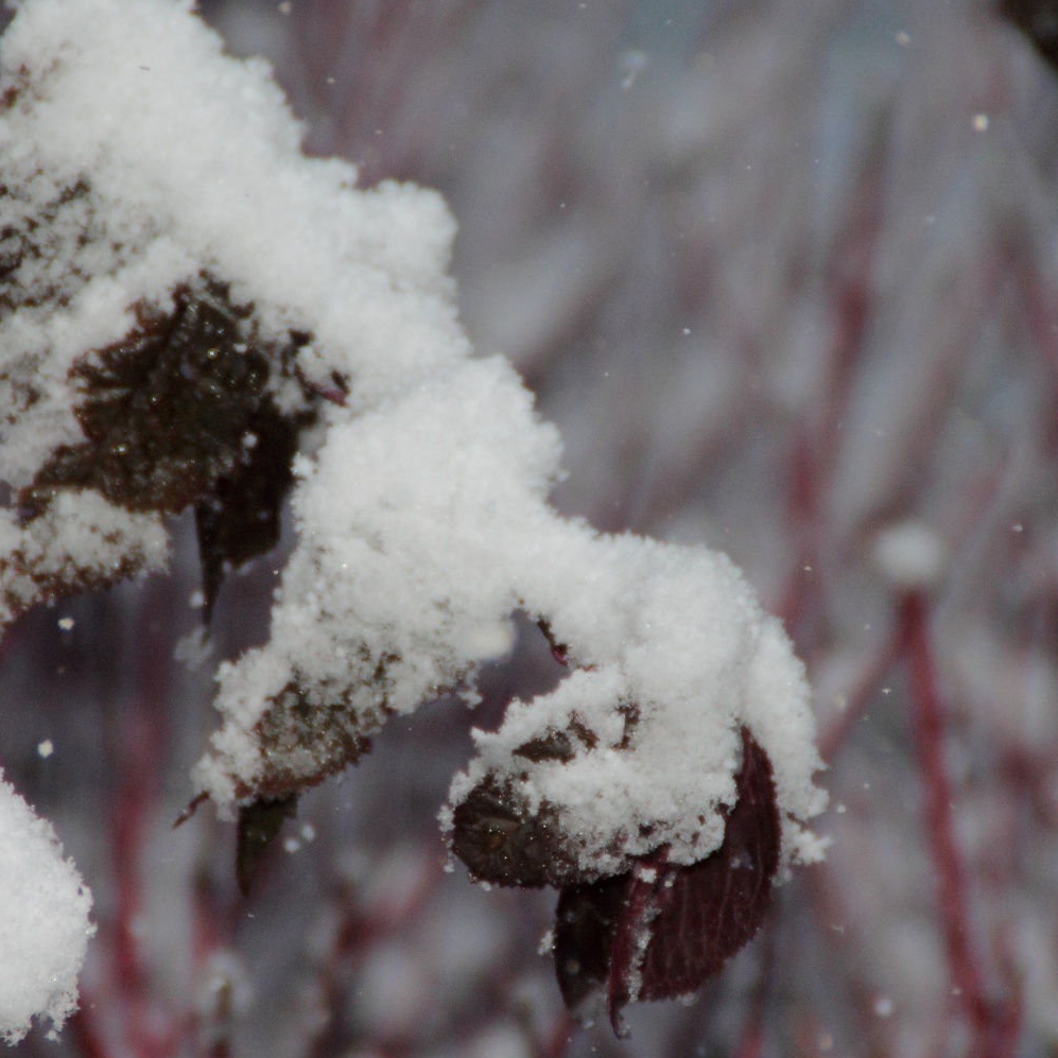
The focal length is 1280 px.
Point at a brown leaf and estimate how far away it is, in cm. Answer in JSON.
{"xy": [675, 906], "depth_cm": 24.0}
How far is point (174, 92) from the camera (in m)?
0.249
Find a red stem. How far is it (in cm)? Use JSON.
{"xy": [942, 807], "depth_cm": 47.8}
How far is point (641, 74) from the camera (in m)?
0.433
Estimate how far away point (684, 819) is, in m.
0.230
